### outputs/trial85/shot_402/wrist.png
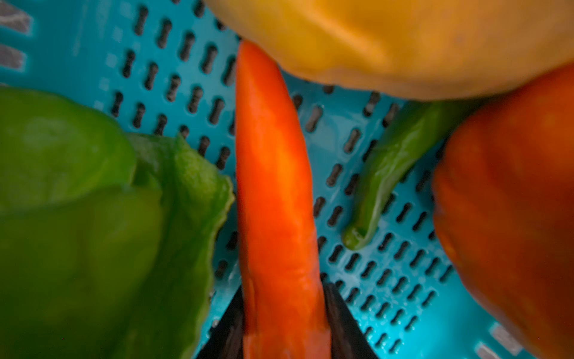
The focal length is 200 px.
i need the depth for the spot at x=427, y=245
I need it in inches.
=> 3.7 in
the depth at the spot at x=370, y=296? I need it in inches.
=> 4.0 in
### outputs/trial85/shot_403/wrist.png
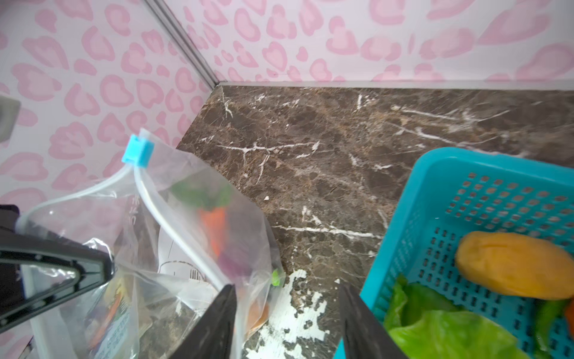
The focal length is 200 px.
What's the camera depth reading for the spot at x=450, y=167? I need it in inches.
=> 8.8 in
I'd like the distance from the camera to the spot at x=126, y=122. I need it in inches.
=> 21.5 in
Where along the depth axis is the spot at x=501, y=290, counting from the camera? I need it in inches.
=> 8.1 in
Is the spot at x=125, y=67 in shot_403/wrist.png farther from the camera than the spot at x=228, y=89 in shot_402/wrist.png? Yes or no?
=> yes
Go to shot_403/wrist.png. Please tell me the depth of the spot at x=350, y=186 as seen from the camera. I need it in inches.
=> 13.9 in
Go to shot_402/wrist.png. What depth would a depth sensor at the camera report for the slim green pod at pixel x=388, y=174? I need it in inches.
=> 2.9 in
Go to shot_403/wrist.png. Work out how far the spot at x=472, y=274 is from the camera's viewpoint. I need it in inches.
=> 8.5 in
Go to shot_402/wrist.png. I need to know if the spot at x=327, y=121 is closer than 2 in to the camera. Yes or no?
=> no
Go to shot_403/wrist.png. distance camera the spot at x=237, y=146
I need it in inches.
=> 20.0 in
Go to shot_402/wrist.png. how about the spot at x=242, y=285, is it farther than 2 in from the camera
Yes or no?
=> yes
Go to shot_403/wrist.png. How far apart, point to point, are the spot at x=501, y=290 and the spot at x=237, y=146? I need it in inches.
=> 19.4 in
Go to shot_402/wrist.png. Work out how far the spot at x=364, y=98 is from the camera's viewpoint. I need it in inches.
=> 3.1 in
